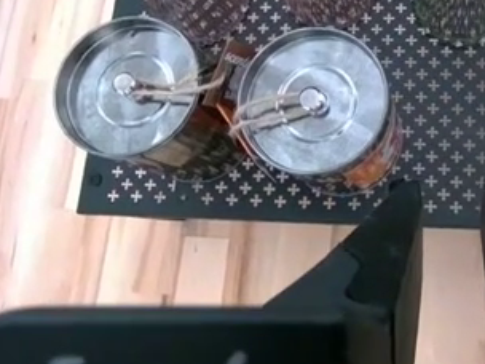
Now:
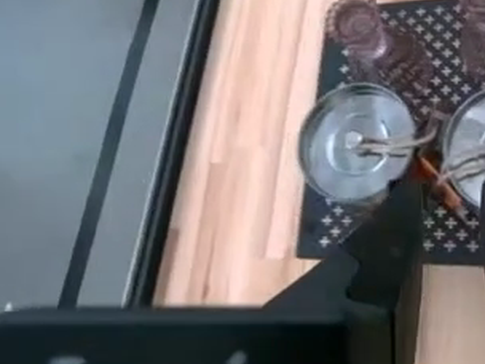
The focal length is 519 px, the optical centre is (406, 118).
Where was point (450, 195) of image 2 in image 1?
[245, 147]
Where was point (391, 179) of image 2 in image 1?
[174, 130]
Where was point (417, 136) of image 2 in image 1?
[201, 81]
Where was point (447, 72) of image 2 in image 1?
[266, 8]
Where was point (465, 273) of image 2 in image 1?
[290, 223]
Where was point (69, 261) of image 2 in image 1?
out of view
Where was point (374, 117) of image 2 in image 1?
[156, 57]
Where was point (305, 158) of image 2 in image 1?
[69, 105]
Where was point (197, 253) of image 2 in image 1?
out of view
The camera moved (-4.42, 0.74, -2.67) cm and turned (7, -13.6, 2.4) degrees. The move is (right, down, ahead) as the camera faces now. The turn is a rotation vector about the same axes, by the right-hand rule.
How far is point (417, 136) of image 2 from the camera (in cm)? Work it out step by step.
In image 1: (201, 81)
Lens distortion: small
Corrected for the turn = (201, 81) rotated by (-7, 13.6, -2.4) degrees = (334, 151)
Shift in x = 334 - 417 = -83 px
Pixels from centre = 334 - 406 = -72 px
Depth = (focal length · move right - pixels from centre · move ahead) / shift = (519 · (-4.42) - (-72) · (-2.67)) / (-83) = (-2293.98 - 192.24) / (-83) = -2486.22 / (-83) = 30.0 cm
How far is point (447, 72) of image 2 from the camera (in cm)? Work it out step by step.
In image 1: (266, 8)
Lens distortion: small
Corrected for the turn = (266, 8) rotated by (-7, 13.6, -2.4) degrees = (391, 79)
Shift in x = 391 - 447 = -56 px
Pixels from centre = 391 - 406 = -15 px
Depth = (focal length · move right - pixels from centre · move ahead) / shift = (519 · (-4.42) - (-15) · (-2.67)) / (-56) = (-2293.98 - 40.05) / (-56) = -2334.03 / (-56) = 41.7 cm
